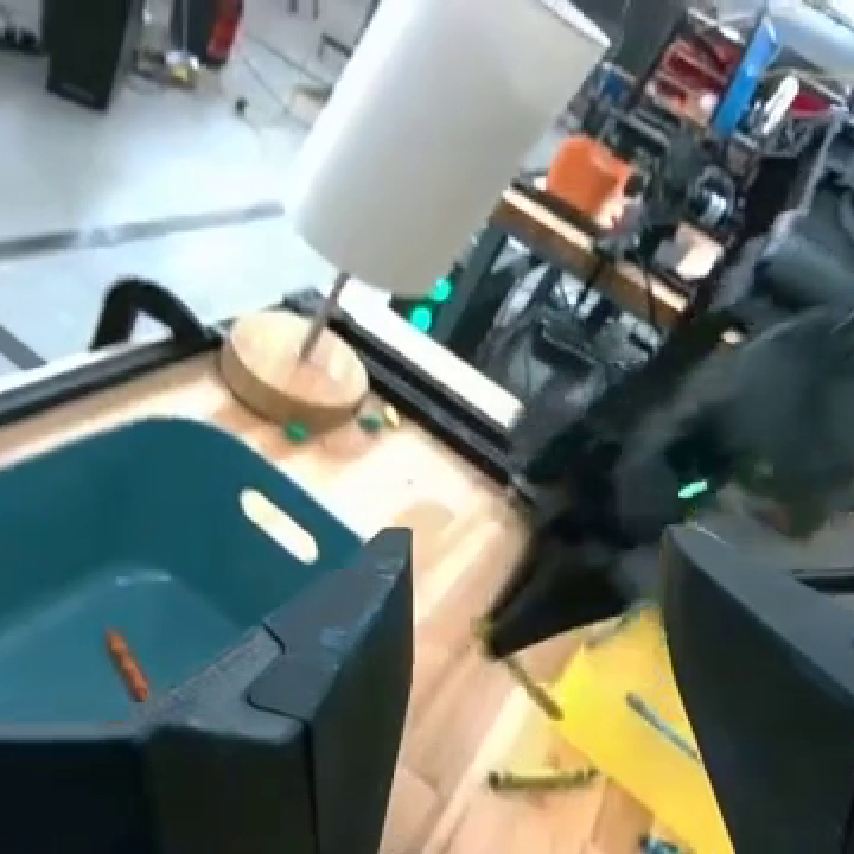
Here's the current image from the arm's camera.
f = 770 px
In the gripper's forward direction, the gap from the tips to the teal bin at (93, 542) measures 319 mm.
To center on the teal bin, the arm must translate left.
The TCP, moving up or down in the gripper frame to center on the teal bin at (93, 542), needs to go 166 mm down.
